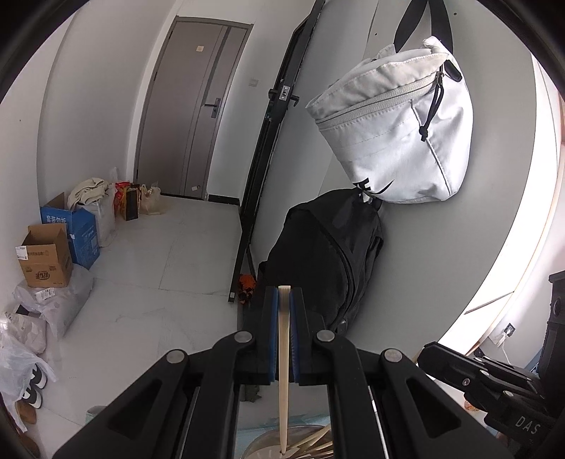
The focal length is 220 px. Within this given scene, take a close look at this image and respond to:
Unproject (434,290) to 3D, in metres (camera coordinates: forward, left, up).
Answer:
(0.265, -0.233, -0.074)

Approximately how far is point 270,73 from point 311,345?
7.812 feet

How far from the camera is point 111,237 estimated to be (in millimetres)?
1165

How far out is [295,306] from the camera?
99 millimetres

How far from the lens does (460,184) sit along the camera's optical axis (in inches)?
8.86

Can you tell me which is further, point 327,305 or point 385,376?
point 327,305

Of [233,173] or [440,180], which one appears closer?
[440,180]

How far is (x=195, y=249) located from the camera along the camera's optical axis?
140.6cm

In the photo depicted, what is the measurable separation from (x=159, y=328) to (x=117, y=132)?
1.69 meters

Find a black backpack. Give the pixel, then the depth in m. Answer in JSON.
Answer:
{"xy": [328, 254], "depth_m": 0.340}

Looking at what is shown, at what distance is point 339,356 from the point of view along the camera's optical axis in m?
0.06

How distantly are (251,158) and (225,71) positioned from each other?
100.5cm

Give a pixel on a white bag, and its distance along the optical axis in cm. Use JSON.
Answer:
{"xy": [399, 131], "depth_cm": 19.5}

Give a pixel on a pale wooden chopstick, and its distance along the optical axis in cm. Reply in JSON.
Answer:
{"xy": [283, 371], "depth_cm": 10.9}

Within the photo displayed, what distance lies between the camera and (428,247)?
0.29 metres

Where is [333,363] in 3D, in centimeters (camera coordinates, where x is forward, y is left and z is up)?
(6.2, -1.7, -4.0)

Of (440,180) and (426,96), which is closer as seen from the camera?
(426,96)

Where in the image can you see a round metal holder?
(261, 447)

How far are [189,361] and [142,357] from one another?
0.88 m

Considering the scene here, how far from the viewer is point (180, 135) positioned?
1.86 m

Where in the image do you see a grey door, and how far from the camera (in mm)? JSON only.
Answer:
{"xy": [191, 106], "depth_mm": 1728}

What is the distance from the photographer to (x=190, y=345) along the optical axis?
2.576ft
